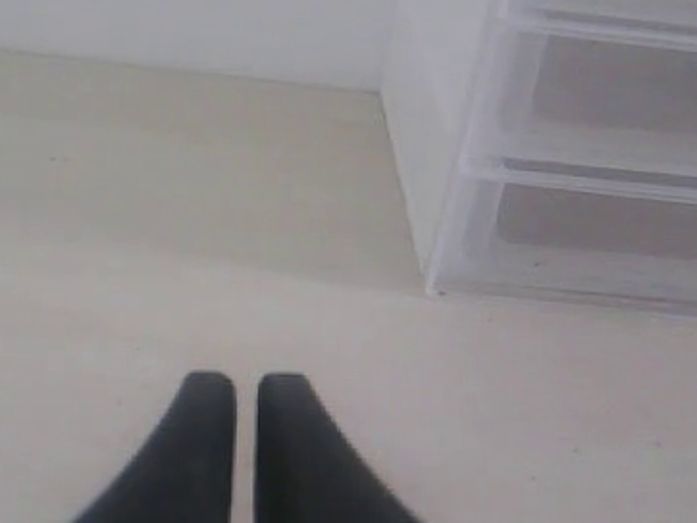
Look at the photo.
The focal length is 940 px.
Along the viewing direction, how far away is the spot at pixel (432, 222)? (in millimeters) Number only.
499
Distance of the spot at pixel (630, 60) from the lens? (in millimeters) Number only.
446
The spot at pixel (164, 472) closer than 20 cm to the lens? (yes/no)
Yes.
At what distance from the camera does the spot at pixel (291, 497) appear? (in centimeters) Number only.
8.5
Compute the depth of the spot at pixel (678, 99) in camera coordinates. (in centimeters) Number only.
45.9
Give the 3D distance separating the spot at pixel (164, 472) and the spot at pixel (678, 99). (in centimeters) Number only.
41.9
